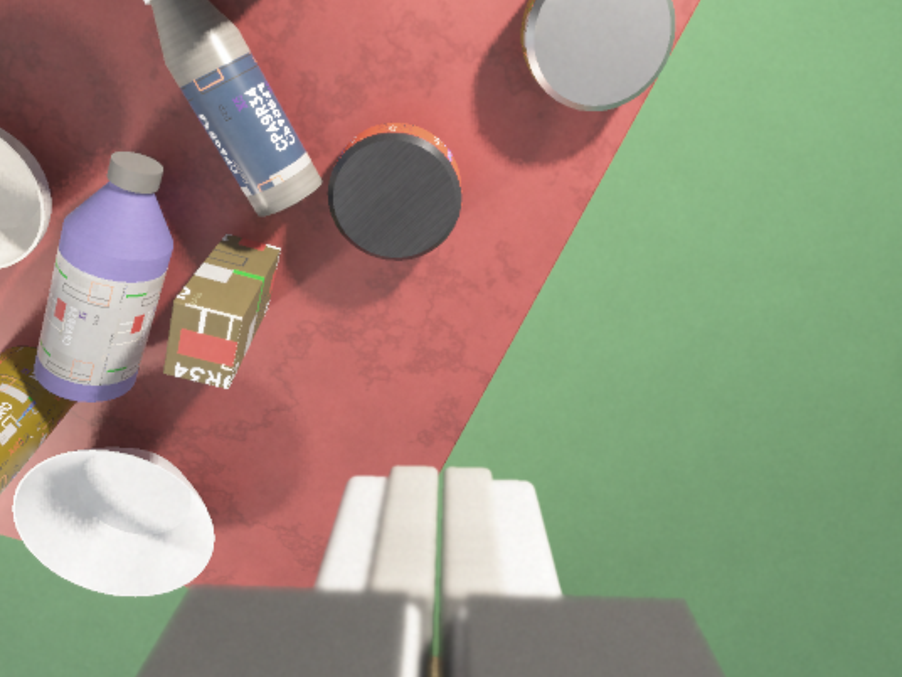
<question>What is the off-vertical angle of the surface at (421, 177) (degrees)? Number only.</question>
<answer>90</answer>
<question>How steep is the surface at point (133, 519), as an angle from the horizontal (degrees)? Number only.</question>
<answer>0</answer>
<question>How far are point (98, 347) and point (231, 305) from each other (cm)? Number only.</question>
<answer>11.6</answer>
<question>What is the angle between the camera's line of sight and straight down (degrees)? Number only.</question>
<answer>30</answer>
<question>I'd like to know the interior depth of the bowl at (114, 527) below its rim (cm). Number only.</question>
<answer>3.8</answer>
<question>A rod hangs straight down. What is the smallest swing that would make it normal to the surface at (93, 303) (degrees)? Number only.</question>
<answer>7</answer>
